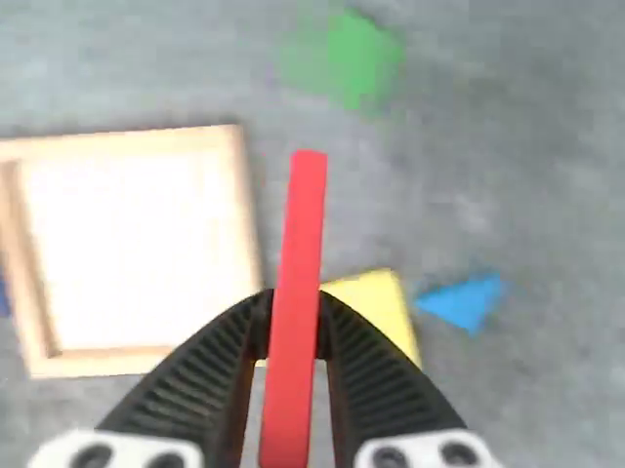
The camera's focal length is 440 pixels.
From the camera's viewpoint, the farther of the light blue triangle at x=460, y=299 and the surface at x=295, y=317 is the light blue triangle at x=460, y=299.
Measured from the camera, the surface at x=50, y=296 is 24 centimeters away.
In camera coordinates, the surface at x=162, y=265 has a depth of 23 centimeters.
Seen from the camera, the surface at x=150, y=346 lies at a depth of 24 centimeters.
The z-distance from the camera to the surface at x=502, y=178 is 22 centimeters.
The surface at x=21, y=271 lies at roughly 23 centimeters from the camera.
